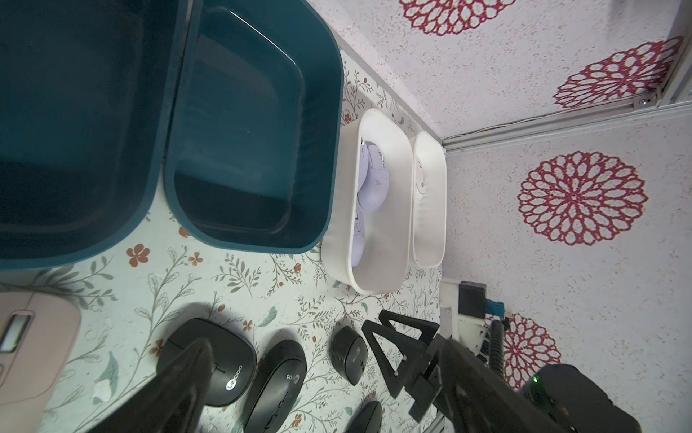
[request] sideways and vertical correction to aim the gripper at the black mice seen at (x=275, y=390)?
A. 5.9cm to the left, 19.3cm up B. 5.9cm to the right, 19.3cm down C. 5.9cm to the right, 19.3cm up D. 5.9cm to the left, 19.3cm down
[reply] D.
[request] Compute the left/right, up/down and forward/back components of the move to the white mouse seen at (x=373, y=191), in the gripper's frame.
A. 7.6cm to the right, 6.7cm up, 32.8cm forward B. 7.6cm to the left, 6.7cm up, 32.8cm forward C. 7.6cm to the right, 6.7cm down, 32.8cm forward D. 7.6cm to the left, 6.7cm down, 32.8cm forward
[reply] C.
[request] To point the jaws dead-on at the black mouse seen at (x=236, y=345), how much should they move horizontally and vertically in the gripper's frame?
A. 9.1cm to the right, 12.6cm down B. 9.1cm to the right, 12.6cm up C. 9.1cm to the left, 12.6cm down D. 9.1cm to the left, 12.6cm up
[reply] C.
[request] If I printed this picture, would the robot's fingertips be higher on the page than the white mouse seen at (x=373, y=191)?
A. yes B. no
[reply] B.
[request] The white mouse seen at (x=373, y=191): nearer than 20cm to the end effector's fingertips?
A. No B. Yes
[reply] A.
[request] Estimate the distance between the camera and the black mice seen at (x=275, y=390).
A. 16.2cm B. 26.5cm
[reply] B.
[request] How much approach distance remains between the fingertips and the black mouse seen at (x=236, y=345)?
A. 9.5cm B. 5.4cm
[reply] A.
